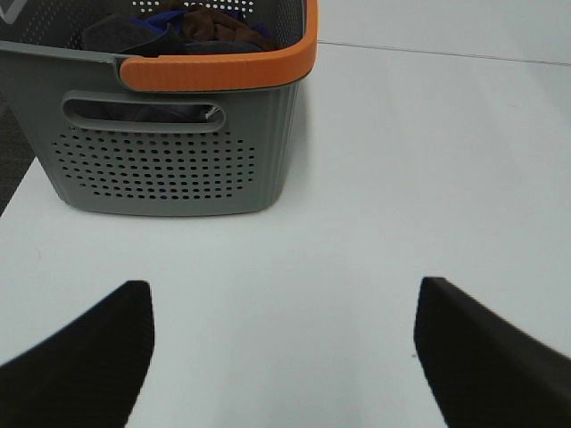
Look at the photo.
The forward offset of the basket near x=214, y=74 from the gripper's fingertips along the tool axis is 8.6 inches.
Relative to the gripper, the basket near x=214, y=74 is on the left.
